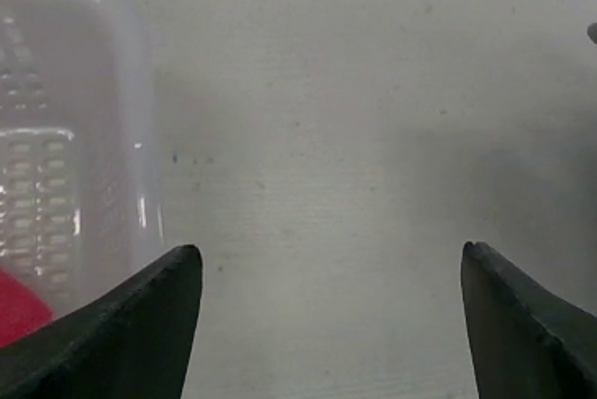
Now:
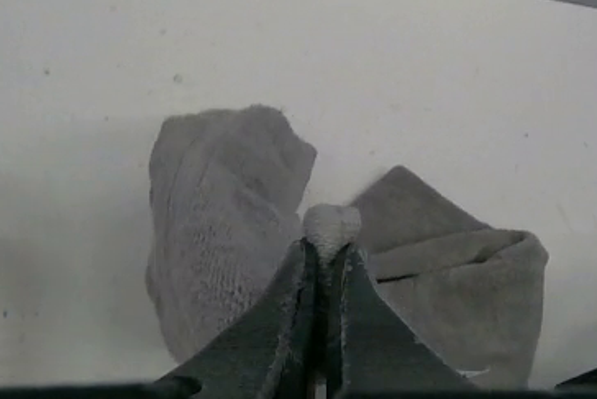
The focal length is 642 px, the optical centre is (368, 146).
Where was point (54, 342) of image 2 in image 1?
[234, 192]
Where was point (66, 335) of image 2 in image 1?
[246, 184]
